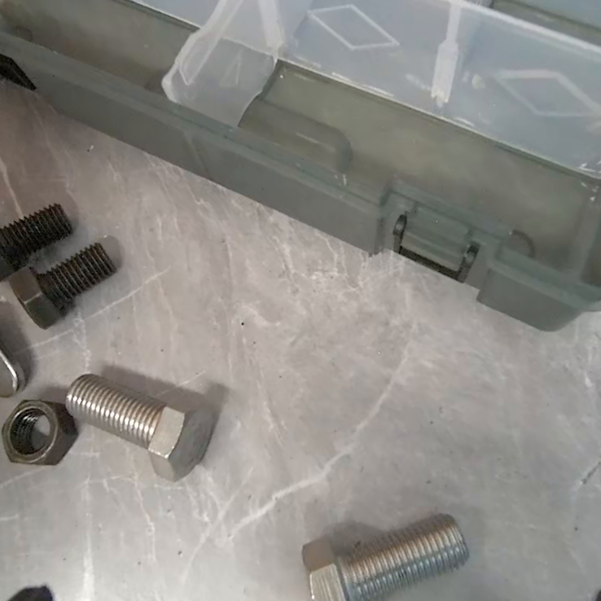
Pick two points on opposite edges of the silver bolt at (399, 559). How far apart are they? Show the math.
Physical size ≈ 4.9 cm
Edges: (311, 596), (461, 534)
Apparent size = √((461 − 311)² + (596 − 534)²) = 162 px
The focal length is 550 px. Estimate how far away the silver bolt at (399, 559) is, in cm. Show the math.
Distance from the camera = focal length × physical size / apparent size = 550 × 4.9 / 162 = 16.6 cm
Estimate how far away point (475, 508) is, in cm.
18.4
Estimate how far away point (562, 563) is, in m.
0.177
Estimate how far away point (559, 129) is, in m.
0.195
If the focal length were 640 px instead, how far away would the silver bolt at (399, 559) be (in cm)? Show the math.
Distance from the camera = focal length × physical size / apparent size = 640 × 4.9 / 162 = 19.4 cm
